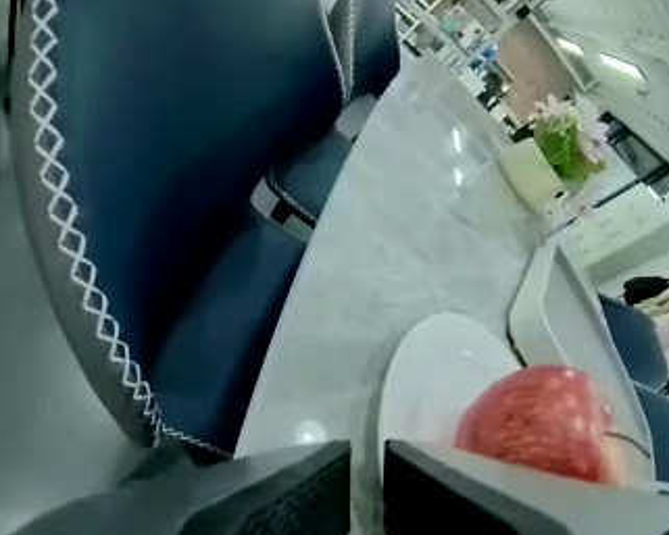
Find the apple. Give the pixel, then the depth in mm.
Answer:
(534, 417), 99 mm

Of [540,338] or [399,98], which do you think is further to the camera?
[399,98]

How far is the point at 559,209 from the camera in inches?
19.84

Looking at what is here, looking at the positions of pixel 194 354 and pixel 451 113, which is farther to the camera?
pixel 451 113

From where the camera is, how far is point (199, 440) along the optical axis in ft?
1.127

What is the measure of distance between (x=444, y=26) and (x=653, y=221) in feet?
10.654

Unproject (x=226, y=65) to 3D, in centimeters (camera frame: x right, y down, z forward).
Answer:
(-7.9, -14.5, 20.5)

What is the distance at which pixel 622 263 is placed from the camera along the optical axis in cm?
302.9

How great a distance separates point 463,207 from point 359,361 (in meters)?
0.233

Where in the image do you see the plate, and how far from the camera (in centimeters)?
[432,379], 13.5 centimeters

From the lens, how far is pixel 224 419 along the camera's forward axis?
1.189ft

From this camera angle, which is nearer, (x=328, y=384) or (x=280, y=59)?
(x=328, y=384)

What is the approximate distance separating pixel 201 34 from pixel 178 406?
36.8 cm

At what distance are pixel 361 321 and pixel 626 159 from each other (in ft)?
21.967

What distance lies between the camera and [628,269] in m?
3.043

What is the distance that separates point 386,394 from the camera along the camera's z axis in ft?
0.420

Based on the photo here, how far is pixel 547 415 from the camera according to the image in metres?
0.097

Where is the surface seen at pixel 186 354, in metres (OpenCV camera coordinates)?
(-0.183, 0.104, 0.363)

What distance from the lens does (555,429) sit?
0.093m
